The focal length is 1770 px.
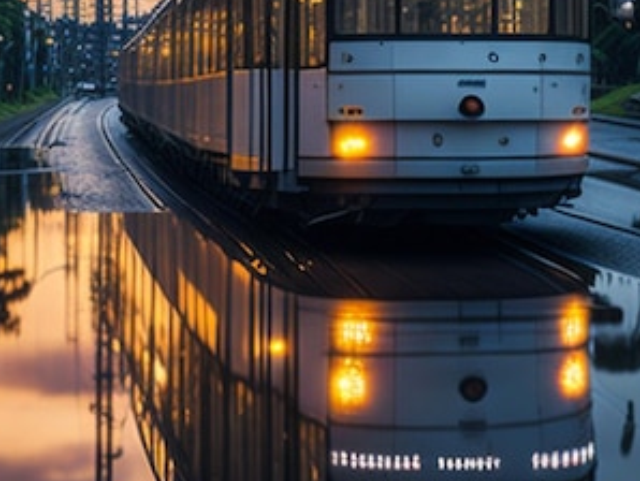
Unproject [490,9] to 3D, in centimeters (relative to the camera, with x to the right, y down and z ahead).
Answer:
(167, -226, 1734)

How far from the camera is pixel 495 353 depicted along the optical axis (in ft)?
37.8

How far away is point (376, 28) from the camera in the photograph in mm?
17199

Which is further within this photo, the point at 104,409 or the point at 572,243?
the point at 572,243

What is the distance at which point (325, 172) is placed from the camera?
57.0ft

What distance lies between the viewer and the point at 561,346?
1198 cm

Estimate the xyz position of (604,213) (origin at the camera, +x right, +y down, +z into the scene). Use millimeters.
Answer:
(3951, -374, 24683)

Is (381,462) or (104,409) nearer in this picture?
(381,462)

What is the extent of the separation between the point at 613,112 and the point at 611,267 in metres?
48.1

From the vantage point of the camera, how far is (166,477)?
26.4 feet

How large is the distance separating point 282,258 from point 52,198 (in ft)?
37.3

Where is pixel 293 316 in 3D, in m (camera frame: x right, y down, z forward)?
(-0.20, 0.57, 13.35)

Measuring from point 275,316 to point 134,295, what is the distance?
207 centimetres

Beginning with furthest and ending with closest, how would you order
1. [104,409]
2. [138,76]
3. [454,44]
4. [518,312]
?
[138,76]
[454,44]
[518,312]
[104,409]

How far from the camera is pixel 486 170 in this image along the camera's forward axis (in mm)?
17327

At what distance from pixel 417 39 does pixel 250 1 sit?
329cm

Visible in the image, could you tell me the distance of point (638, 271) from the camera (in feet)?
56.5

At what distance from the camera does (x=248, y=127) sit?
1993 cm

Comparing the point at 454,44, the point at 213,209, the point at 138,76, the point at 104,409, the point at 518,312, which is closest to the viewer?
the point at 104,409

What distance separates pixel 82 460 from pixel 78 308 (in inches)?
234

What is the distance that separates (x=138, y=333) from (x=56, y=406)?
9.25 feet

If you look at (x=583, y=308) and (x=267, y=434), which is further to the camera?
(x=583, y=308)

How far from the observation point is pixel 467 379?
34.5 ft
